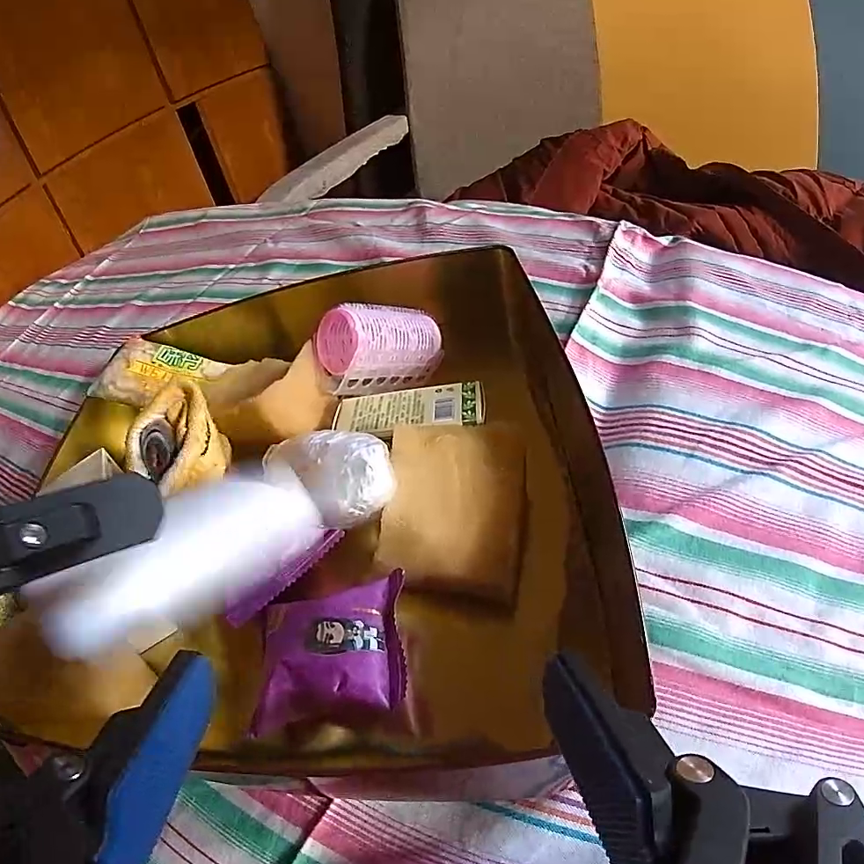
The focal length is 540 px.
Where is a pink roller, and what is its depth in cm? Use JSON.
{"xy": [368, 347], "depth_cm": 24.6}
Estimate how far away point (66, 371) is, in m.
0.463
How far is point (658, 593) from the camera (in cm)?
19.3
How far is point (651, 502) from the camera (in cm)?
22.0
